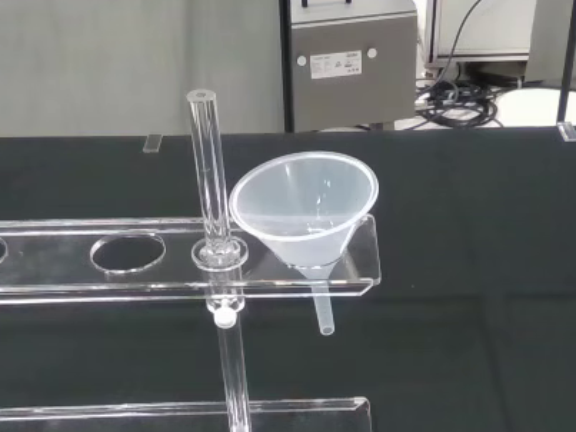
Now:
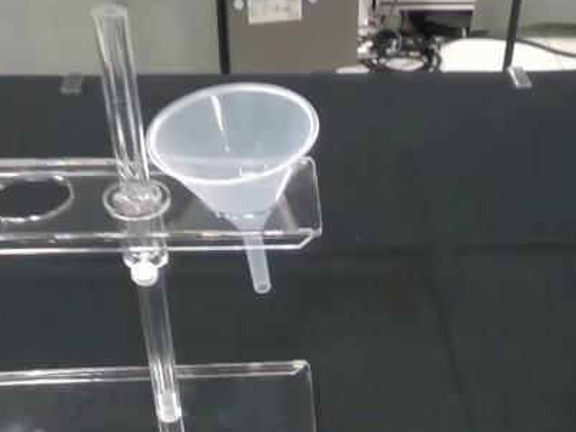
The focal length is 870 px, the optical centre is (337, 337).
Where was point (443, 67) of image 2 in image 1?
[499, 117]
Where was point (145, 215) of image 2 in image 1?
[226, 266]
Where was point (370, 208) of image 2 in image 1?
[426, 256]
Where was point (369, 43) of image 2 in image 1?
[426, 95]
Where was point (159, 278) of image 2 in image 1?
[237, 321]
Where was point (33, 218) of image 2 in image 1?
[132, 270]
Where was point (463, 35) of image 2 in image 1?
[519, 84]
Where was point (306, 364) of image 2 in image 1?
[366, 400]
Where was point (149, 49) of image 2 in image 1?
[218, 106]
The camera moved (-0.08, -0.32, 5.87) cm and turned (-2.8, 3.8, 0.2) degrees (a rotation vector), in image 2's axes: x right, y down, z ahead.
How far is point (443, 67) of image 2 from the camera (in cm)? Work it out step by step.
Same point in image 1: (499, 117)
Lens distortion: small
Corrected for the turn = (499, 117) rotated by (2.8, -3.8, -0.2) degrees = (441, 73)
Shift in y = 73 - 67 = 6 px, too small to triangulate
Depth by eye: about 220.2 cm
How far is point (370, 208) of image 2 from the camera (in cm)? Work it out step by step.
Same point in image 1: (426, 256)
Lens distortion: small
Corrected for the turn = (426, 256) rotated by (2.8, -3.8, -0.2) degrees = (368, 213)
Shift in y = 213 - 208 = 5 px, too small to triangulate
Depth by eye: about 79.3 cm
